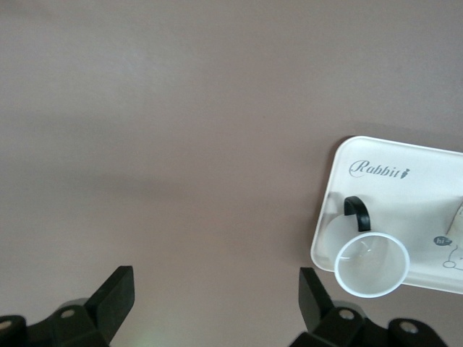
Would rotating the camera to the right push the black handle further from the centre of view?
No.
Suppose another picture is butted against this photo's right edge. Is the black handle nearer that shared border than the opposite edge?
Yes.
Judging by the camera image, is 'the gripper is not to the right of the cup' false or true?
True.
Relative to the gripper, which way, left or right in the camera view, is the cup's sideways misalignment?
Right.
